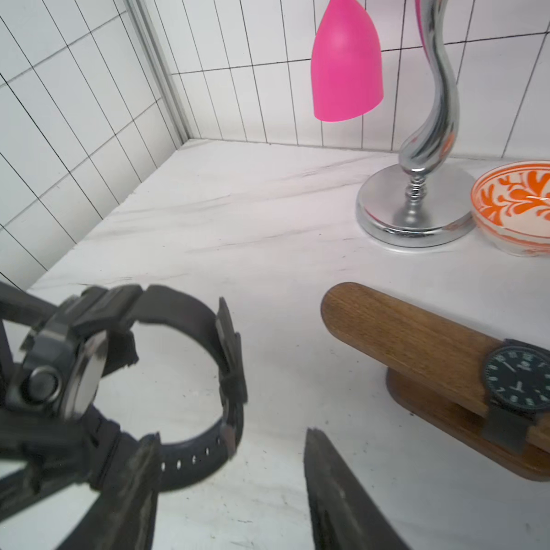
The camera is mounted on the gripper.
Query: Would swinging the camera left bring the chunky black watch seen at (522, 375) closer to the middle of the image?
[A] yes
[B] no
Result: [B] no
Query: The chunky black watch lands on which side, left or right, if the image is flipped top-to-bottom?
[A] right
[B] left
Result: [A] right
